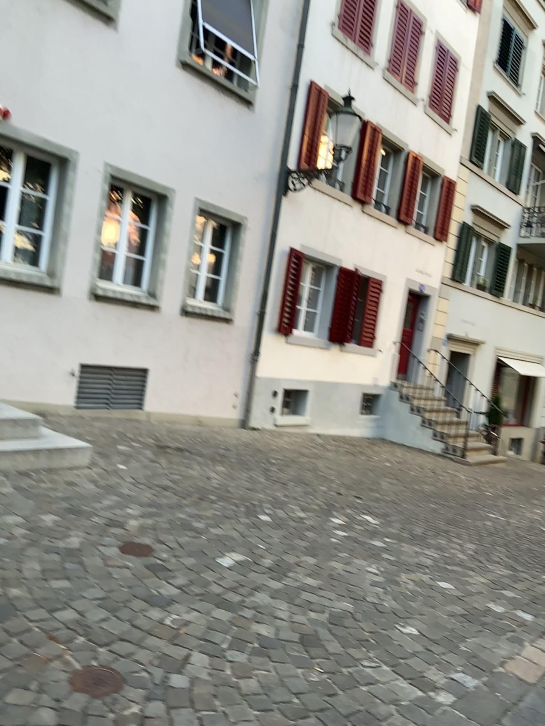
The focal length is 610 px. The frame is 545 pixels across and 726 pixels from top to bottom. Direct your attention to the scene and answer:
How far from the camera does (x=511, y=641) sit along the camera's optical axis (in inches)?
123

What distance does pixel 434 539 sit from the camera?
4777 mm

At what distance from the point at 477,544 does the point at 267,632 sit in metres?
2.78

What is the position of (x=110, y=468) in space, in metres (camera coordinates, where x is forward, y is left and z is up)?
(4.83, 1.28, -0.90)

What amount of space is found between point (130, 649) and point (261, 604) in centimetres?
79

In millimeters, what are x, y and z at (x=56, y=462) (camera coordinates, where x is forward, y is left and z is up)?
(4562, 1611, -805)

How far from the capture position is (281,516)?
4.55 metres

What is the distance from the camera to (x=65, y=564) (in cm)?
290

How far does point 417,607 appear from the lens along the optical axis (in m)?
3.30

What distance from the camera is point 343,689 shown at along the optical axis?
234cm

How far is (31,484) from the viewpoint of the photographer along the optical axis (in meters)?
3.93

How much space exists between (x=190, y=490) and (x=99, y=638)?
7.85ft

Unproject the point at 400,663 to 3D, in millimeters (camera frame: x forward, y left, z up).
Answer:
(2633, -558, -1338)

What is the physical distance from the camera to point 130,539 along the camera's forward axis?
135 inches

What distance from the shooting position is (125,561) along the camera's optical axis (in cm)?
309
